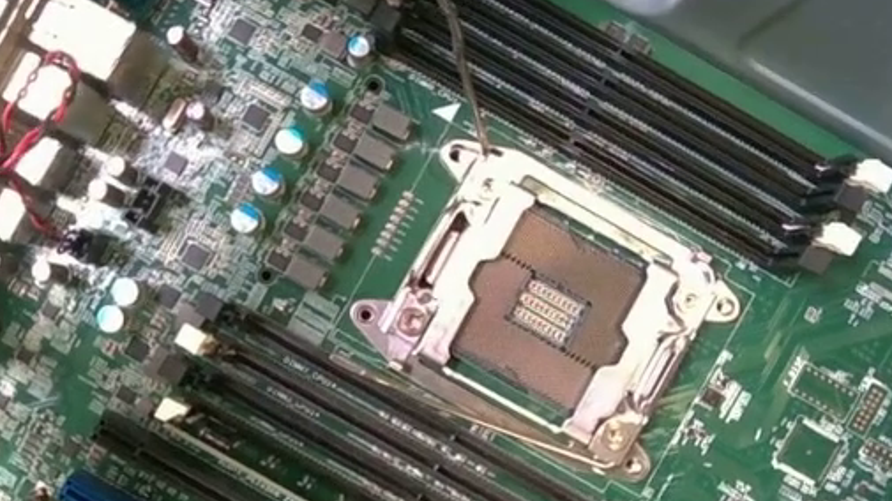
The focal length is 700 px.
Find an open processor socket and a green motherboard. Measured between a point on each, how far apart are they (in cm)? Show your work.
Open processor socket: pixel (557, 316), depth: about 21.2 cm
Green motherboard: pixel (804, 457), depth: about 21.3 cm
Difference in the image plane: about 8.9 cm
Depth difference = 21.3 - 21.2 = 0.1 cm
Total distance = sqrt(difference in the image plane^2 + depth difference^2) = sqrt(8.9^2 + 0.1^2) = 8.9 cm
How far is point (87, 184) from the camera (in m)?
0.213
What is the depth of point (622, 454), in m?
0.208
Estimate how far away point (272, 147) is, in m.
0.213
